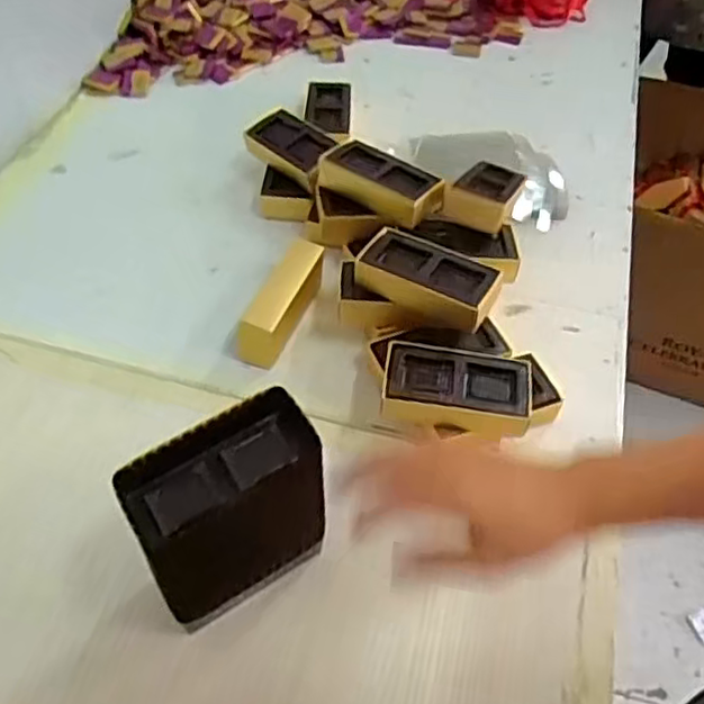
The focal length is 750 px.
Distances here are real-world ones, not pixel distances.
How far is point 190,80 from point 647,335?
960 mm

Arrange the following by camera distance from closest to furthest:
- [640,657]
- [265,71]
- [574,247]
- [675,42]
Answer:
[574,247]
[265,71]
[640,657]
[675,42]

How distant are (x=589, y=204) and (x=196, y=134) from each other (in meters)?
0.470

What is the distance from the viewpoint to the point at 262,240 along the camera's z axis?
0.800m

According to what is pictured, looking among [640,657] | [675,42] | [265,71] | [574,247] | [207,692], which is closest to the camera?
[207,692]

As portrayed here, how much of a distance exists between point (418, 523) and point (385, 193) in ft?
1.197

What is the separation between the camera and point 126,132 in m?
0.880

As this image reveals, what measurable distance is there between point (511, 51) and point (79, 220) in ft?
2.092

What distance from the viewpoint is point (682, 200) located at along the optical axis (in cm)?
148.1

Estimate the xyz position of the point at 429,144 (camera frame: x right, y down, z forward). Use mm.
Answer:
(85, -229, 809)

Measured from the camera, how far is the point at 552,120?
40.18 inches

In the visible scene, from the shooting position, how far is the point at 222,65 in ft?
3.212

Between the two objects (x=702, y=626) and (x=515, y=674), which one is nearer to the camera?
(x=515, y=674)

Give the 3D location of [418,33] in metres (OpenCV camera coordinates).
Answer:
(0.097, -0.462, 1.048)

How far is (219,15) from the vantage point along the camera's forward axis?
100.9 centimetres

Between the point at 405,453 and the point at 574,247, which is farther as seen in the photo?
the point at 574,247

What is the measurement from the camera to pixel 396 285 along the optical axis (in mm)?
634

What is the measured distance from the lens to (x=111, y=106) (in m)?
0.915

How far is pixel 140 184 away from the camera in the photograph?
2.709 feet

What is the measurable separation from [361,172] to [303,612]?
388mm

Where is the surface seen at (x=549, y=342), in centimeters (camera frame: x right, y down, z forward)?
(18.8, -1.0, 71.3)

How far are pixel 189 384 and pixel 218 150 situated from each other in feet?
1.113

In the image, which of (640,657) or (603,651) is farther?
(640,657)
